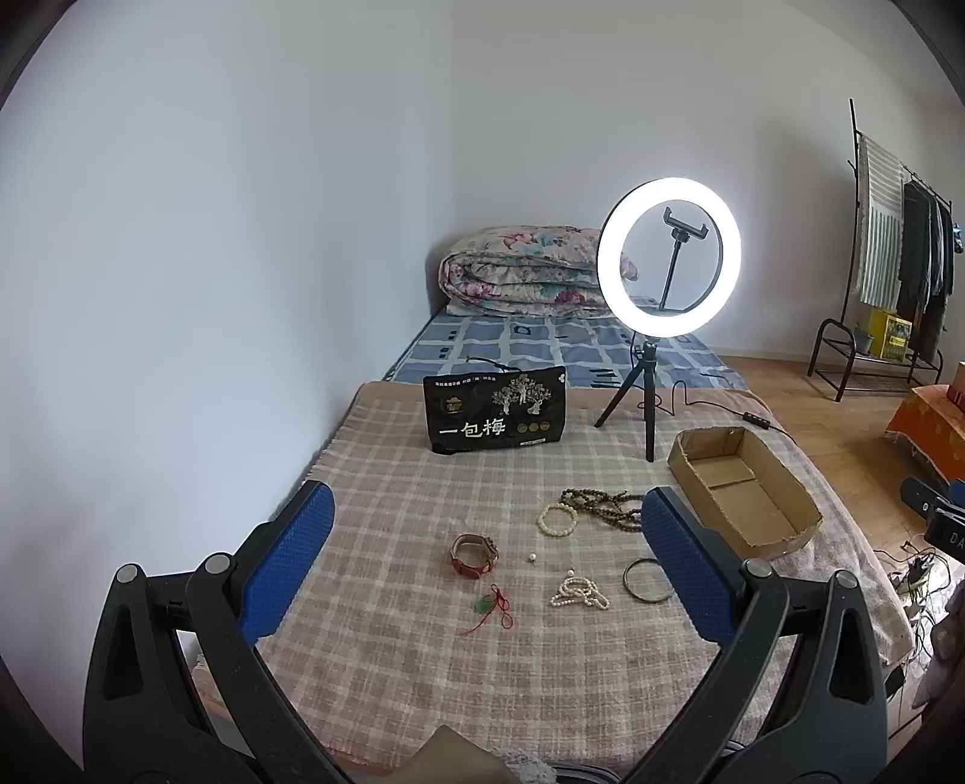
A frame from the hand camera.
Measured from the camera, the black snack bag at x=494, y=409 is 0.624m away.
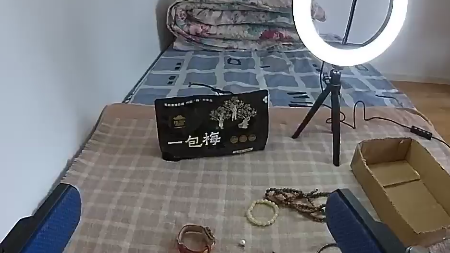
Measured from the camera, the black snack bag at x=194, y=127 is 0.619m away.
